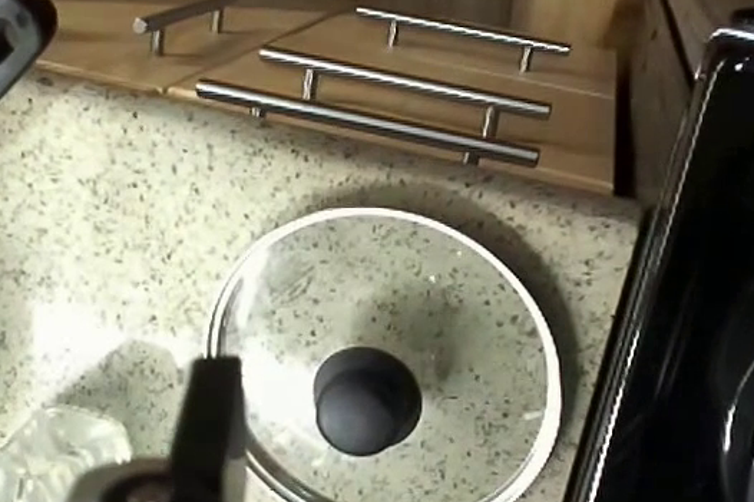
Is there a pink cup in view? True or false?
false
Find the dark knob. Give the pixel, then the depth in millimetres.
(367, 402), 505 mm
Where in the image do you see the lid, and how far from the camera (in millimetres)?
(470, 352), 542 mm
